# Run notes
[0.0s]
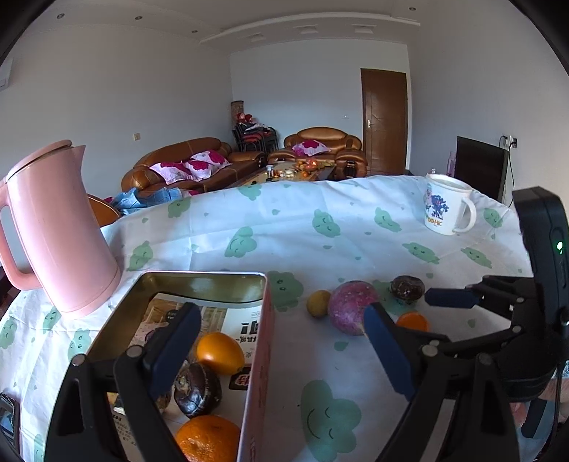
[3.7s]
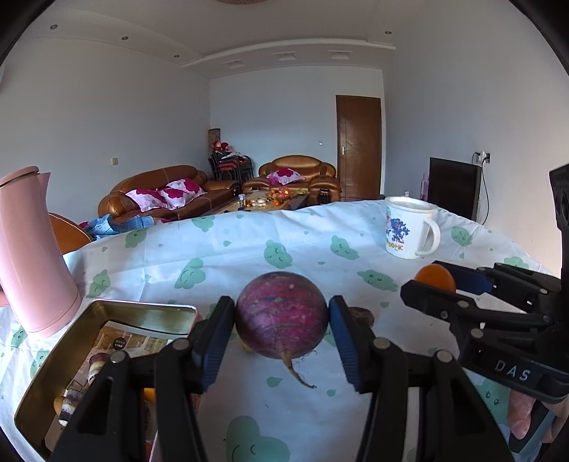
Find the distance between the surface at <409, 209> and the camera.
Estimated at 0.32 meters.

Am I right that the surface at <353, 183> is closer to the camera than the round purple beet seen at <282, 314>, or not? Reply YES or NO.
NO.

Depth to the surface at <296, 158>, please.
Looks like 3.86 meters.

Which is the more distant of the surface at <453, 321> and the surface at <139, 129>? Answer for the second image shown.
Probably the surface at <139, 129>.

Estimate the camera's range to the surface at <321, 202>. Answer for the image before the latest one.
It's about 0.40 meters away.

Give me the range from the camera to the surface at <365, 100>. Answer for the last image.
3.60 meters or so.

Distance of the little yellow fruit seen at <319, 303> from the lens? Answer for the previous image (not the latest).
Approximately 0.20 meters.

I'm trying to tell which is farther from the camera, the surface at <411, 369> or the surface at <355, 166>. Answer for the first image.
Probably the surface at <355, 166>.

